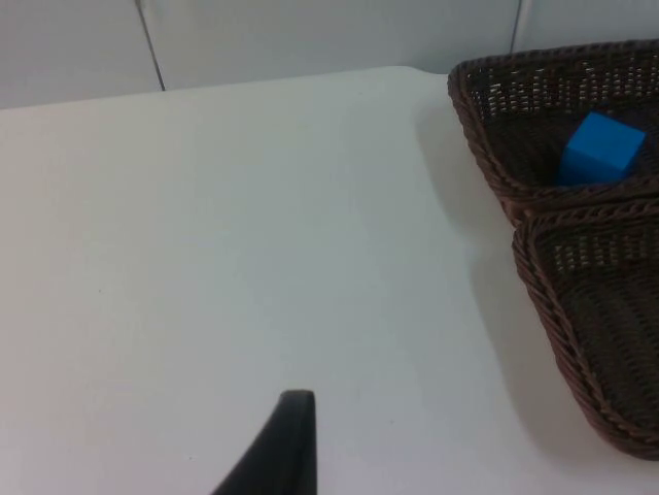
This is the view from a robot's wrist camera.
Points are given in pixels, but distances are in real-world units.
line length the spot at pixel (473,272) to the spot at pixel (581,193): 10.3 cm
lens-to-spot at pixel (101,286) distance: 52.7 cm
depth at the spot at pixel (278,448): 9.3 cm
camera depth of the spot at pixel (473,272): 52.3 cm
camera-to-spot at pixel (274,36) distance: 67.2 cm
the spot at pixel (353,356) distance from the spot at pixel (485,300): 11.7 cm
Euclidean the spot at pixel (278,448)–the spot at pixel (274,36): 63.9 cm
